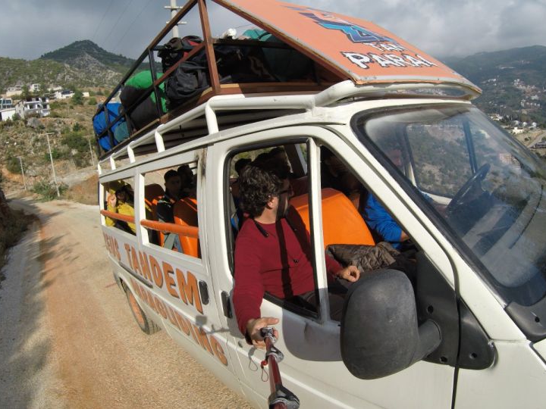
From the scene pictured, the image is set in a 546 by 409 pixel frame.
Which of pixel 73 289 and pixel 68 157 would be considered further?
pixel 68 157

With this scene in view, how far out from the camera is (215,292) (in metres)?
2.16

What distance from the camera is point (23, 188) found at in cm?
5509

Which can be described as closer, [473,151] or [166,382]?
[473,151]

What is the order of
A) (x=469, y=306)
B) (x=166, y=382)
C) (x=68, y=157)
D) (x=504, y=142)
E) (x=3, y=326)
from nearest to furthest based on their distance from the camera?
(x=469, y=306) < (x=504, y=142) < (x=166, y=382) < (x=3, y=326) < (x=68, y=157)

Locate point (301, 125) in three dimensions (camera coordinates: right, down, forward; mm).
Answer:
(119, -331, 1608)

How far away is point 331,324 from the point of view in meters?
1.59

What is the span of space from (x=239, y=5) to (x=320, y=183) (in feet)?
4.07

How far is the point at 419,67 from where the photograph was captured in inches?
79.7

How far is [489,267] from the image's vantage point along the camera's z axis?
1259 millimetres

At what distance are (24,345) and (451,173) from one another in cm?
540

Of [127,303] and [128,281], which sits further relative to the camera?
[127,303]

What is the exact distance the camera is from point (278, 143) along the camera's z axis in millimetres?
1741

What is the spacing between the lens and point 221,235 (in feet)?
6.70

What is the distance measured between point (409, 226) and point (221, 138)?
1091mm

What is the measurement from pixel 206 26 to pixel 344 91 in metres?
1.29

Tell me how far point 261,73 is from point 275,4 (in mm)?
435

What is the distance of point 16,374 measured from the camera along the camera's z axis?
4.21 meters

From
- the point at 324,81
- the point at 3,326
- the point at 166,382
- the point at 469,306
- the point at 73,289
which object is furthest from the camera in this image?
the point at 73,289

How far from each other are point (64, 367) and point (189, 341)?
7.16 feet

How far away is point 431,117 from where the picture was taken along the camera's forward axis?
1.84 meters

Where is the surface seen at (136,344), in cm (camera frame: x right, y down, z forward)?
(-155, 160, 438)

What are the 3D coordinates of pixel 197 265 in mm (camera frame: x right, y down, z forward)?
(-449, 364, 2296)
